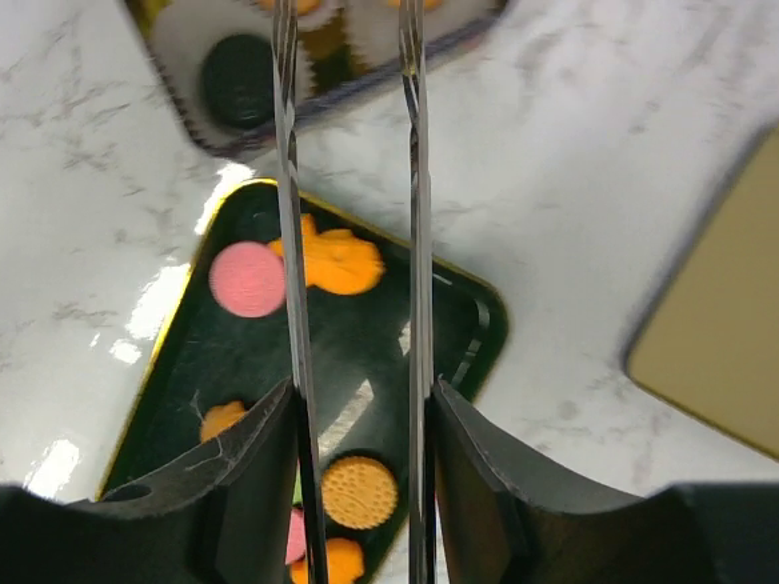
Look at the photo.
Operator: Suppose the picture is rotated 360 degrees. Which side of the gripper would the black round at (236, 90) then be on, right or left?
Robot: left
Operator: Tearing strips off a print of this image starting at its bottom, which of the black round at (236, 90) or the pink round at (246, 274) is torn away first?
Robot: the pink round
